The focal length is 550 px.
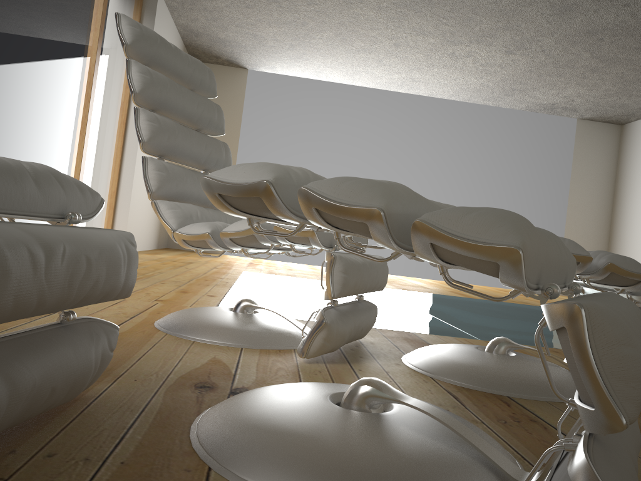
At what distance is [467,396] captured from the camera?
1334 millimetres

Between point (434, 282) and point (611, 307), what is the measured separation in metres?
6.29

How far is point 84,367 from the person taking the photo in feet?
2.85

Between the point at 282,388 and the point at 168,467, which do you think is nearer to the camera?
the point at 168,467

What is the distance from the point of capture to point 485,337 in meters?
2.42

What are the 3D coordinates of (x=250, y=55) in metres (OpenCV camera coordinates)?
(-0.85, -2.03, 6.70)

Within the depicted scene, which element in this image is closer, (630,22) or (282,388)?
(282,388)

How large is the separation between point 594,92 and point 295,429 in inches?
267

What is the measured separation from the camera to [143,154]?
5.30m

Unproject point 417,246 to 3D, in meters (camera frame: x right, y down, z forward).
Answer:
(0.11, 0.03, 0.64)

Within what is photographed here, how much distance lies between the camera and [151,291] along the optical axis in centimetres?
257

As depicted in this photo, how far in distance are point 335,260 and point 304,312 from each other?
1.08m

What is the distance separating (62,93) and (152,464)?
340cm

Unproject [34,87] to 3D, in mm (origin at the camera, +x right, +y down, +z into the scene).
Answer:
(-1646, -786, 3196)

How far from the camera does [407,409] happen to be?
93 cm

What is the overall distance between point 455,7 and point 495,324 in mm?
2983

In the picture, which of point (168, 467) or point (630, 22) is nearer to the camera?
point (168, 467)

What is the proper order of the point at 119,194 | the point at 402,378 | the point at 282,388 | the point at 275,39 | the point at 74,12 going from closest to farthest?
the point at 282,388, the point at 402,378, the point at 74,12, the point at 119,194, the point at 275,39

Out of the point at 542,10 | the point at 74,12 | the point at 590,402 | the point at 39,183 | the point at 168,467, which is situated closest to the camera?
the point at 590,402

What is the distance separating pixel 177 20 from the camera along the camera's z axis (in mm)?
5863

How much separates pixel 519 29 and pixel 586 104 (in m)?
2.53

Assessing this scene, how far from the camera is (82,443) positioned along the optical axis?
2.59 feet

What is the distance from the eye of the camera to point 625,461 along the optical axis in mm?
639
